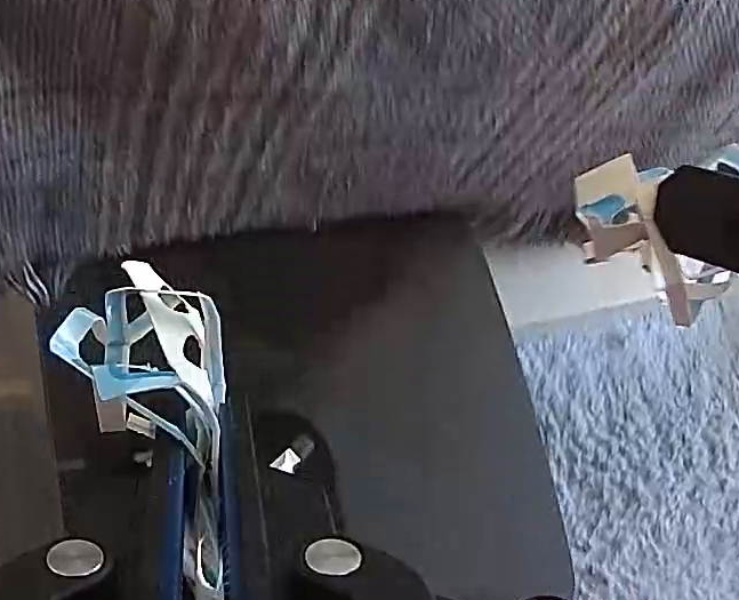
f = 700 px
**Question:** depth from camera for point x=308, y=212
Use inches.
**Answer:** About 10.4 in from the camera.

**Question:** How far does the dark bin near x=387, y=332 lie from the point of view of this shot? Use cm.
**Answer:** I'd estimate 28.8 cm.

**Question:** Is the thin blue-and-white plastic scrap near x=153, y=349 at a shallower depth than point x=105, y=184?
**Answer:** yes

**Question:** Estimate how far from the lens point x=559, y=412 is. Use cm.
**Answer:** Looks like 57.0 cm.

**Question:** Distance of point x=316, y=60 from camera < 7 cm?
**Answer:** no

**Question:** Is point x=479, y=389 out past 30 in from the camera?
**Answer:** no

